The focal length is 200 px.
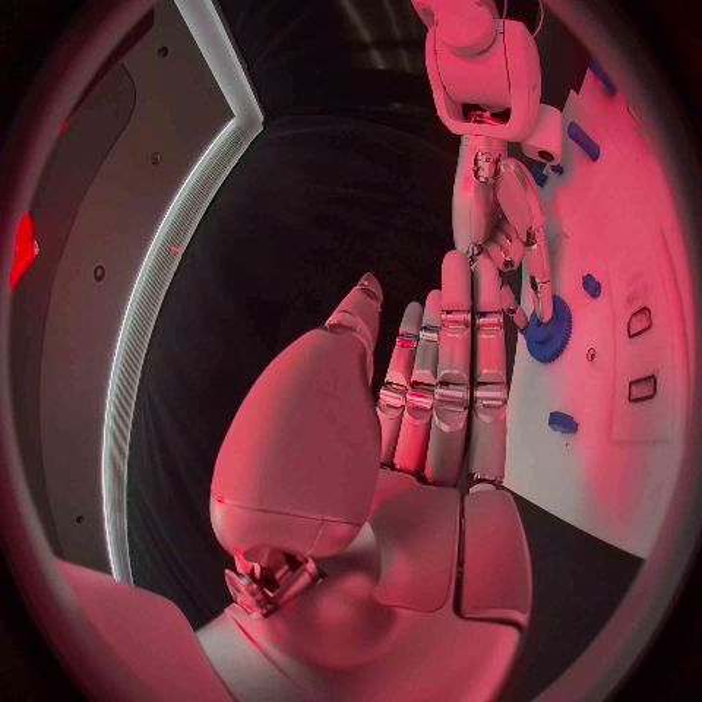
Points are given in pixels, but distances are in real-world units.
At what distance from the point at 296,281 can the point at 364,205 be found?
1.138ft

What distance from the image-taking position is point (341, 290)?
63.6 centimetres

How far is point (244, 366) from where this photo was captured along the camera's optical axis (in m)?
0.66

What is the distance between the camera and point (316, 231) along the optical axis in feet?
2.30

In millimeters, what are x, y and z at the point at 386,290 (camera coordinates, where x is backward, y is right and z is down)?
(-611, 100, -152)

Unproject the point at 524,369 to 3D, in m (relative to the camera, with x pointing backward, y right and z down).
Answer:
(-0.230, 0.250, 0.022)

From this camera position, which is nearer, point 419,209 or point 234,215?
point 419,209

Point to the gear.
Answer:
(549,334)

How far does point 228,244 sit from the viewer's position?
80.0 centimetres

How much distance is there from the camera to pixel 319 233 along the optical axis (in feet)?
2.29

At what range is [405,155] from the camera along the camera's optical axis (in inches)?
27.08

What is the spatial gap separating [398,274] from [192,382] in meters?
0.91

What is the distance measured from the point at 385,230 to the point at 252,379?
62.3 centimetres

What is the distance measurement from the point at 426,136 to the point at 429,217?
0.43 m

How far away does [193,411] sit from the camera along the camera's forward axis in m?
0.67

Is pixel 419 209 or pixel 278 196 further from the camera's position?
pixel 278 196

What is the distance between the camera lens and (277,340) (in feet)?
2.13
